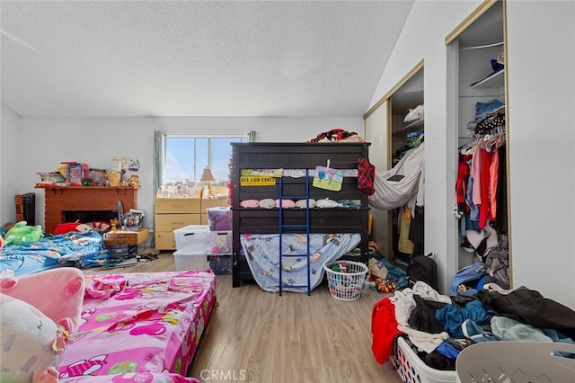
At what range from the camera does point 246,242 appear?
2.59 meters

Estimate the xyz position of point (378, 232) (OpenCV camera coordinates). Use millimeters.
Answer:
(1408, 631, 3814)

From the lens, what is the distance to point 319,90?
13.1ft

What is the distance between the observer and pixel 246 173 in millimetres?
2600

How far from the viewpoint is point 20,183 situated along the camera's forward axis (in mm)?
4656

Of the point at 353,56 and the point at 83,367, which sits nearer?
the point at 83,367

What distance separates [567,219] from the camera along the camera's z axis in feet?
4.14

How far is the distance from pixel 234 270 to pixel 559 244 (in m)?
2.47

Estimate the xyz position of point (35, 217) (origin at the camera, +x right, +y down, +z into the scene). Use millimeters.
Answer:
(-4716, 479, 4621)

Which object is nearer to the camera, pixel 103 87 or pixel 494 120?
pixel 494 120

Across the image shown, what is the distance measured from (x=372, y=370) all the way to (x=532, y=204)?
4.42 feet

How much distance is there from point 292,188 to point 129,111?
378 centimetres

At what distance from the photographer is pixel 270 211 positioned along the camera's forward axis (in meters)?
2.60

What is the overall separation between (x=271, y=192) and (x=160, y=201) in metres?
2.63

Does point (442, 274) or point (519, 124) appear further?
point (442, 274)

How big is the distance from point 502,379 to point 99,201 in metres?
5.52

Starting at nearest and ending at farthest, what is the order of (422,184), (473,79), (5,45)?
(473,79)
(422,184)
(5,45)

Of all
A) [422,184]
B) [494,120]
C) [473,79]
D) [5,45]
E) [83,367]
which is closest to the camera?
[83,367]

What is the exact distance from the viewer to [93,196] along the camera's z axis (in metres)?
4.45

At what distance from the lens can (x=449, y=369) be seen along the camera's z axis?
3.71 ft

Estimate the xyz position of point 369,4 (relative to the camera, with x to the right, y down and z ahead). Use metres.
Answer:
(0.93, -2.11, 2.78)

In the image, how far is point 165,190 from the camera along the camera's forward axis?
14.8 ft

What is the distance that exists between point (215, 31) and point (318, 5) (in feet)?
4.20
